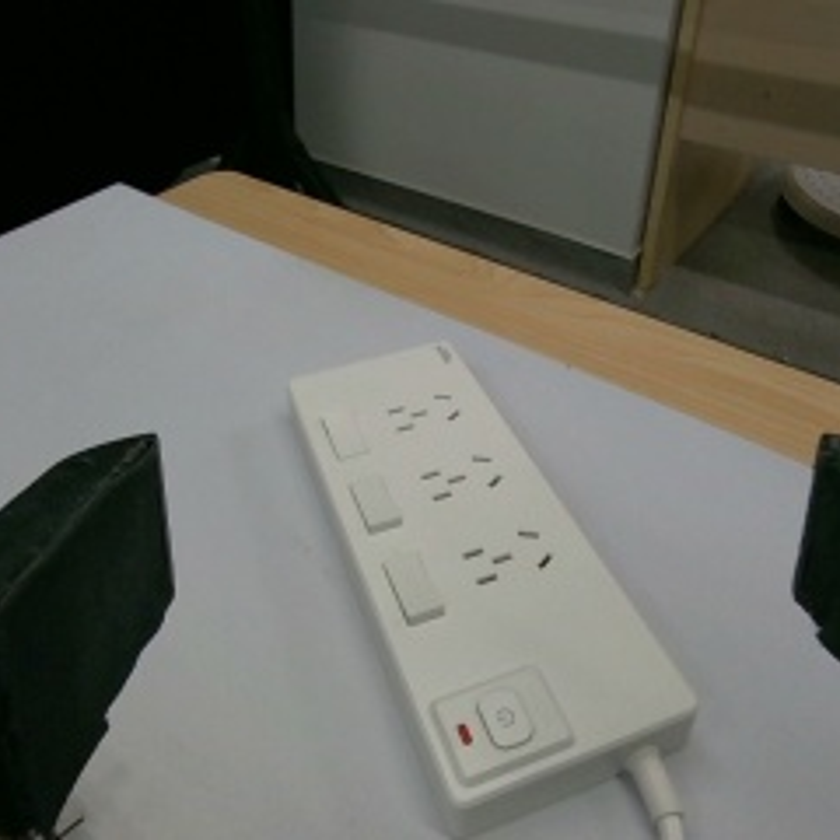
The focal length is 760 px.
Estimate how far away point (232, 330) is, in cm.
44.4
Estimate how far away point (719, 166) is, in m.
1.635
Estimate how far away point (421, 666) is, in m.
0.251
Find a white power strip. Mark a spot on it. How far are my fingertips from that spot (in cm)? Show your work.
Where the fingertips would meet: pixel (474, 477), depth ≈ 11.2 cm
White power strip: pixel (544, 687), depth ≈ 24.3 cm
Ahead = object depth - fingertip depth = 24.3 - 11.2 = 13.1 cm
Right of the fingertips ≈ 3.3 cm
Down from the fingertips ≈ 7.7 cm
Straight-line distance = √(ahead² + right² + down²) = √(13.1² + 3.3² + 7.7²) = 15.5 cm
